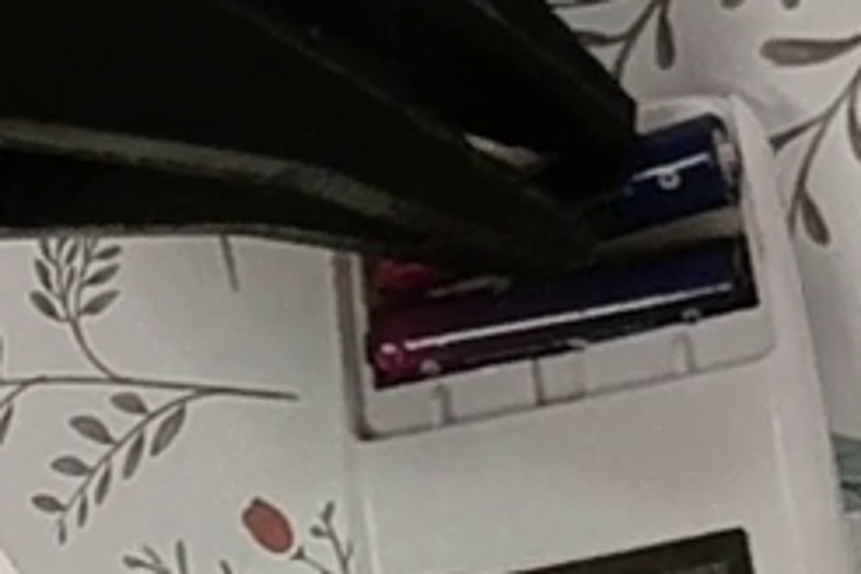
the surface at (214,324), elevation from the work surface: 0.0 cm.
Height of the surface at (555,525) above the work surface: 1.9 cm.
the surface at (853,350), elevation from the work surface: 0.0 cm.
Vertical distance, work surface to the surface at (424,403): 1.7 cm.
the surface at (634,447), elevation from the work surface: 1.8 cm.
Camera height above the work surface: 13.6 cm.
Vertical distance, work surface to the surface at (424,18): 4.4 cm.
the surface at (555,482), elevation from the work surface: 1.8 cm.
